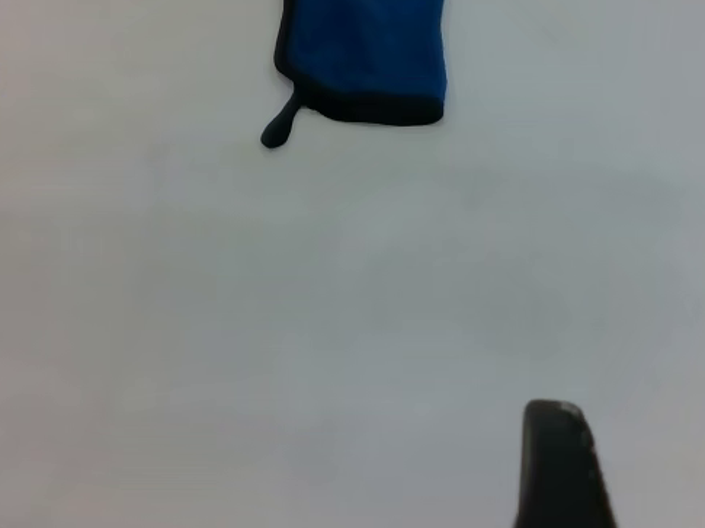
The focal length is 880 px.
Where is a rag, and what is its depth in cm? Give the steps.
Position in the image: (364, 44)
Edge pixels: (273, 56), (443, 61)
Size in the image = √((443 − 273)² + (61 − 56)²) = 170 px
Real size ≈ 11.2 cm
Depth = focal length × real size ÷ size in the image = 880 × 11.2 ÷ 170 = 58.0 cm
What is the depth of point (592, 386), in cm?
48.5
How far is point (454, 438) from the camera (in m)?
0.47
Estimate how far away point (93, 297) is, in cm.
51.0
